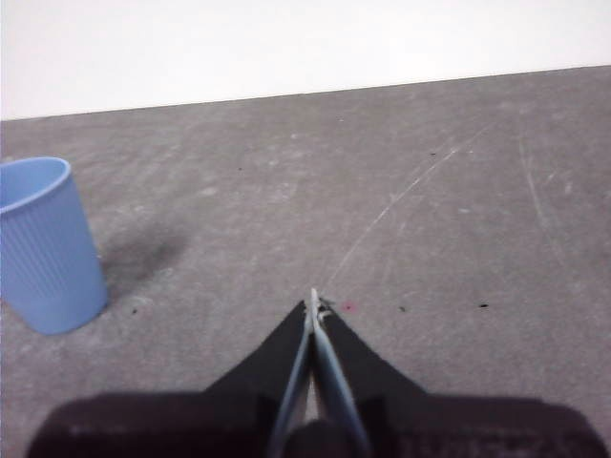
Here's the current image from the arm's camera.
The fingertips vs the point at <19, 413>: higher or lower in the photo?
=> Higher.
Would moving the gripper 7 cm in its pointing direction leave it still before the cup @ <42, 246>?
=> Yes.
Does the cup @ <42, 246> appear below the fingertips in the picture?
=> No.
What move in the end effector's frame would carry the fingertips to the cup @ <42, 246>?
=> Left by 6.6 in, down by 1.4 in, forward by 5.1 in.
